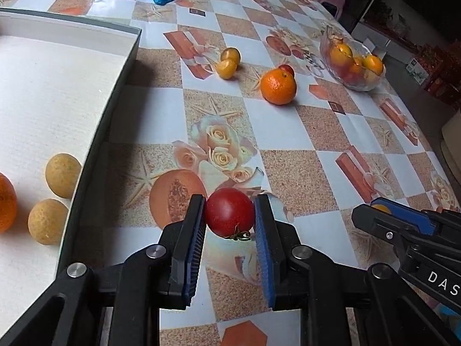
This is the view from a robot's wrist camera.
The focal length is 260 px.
the orange at (x=278, y=85) grasp width: 40 mm
real distance the yellow round fruit at (x=231, y=52) to the orange at (x=278, y=85): 68 mm
the yellow round fruit at (x=231, y=52) depth (from camera): 286 mm
